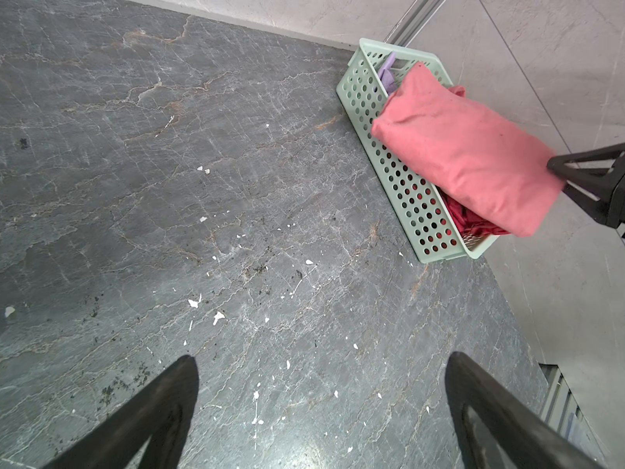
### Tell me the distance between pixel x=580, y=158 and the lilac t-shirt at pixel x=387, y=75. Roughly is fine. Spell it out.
Eleven inches.

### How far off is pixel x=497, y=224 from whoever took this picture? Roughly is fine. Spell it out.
Thirteen inches.

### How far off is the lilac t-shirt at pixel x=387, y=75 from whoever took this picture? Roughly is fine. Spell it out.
Sixteen inches.

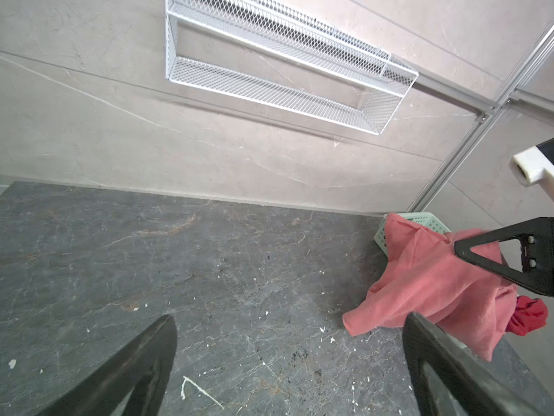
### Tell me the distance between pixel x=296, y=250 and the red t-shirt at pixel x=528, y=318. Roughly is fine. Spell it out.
Nineteen inches.

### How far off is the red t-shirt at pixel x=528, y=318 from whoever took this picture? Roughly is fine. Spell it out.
Seventeen inches.

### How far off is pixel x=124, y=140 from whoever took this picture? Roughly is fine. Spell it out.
Twenty inches.

